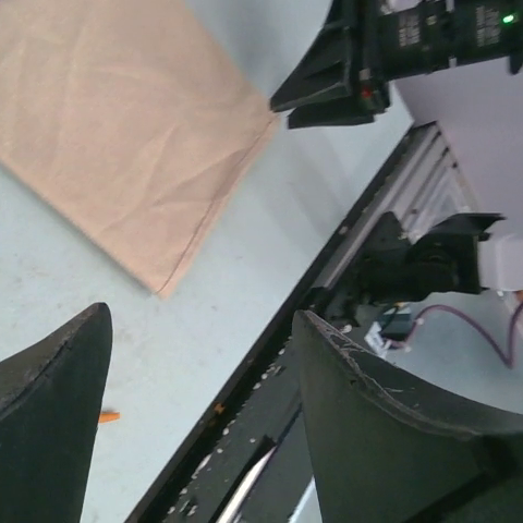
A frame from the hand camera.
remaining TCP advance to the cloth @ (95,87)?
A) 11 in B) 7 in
A
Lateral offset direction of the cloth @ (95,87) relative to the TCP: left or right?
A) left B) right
A
